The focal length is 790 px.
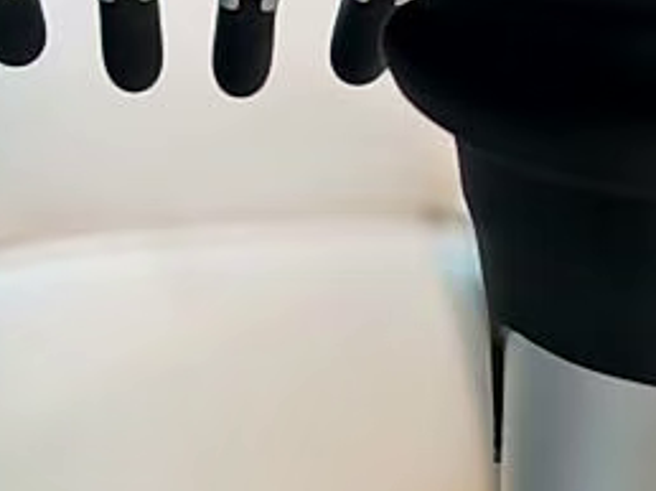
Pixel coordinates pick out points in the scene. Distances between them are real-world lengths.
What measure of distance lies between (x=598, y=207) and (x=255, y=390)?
0.307 m

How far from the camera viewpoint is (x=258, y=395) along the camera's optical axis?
0.353 metres

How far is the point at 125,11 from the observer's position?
0.548 feet

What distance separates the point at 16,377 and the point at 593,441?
0.270 metres

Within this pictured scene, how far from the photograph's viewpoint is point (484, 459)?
48.0cm

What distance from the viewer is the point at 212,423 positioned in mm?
334

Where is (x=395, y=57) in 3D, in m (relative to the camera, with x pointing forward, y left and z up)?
(0.062, -0.005, 0.014)

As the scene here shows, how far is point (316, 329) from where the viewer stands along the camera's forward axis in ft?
1.259

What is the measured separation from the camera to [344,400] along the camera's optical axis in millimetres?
393

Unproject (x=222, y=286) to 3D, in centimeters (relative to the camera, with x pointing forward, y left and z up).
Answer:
(34.3, 4.6, -1.8)

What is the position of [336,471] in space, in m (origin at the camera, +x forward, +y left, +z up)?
(0.387, -0.003, -0.108)

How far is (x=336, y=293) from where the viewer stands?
39.6 centimetres

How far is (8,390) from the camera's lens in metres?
0.294

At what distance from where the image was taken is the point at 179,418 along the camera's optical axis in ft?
1.057
